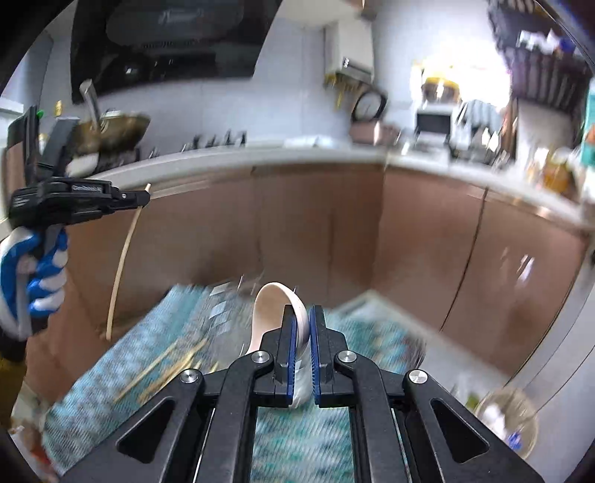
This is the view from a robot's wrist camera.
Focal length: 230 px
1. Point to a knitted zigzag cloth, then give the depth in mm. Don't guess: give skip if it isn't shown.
column 156, row 334, 402 millimeters
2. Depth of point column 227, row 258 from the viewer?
622 millimeters
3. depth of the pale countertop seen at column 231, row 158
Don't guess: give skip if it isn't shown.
512 millimeters
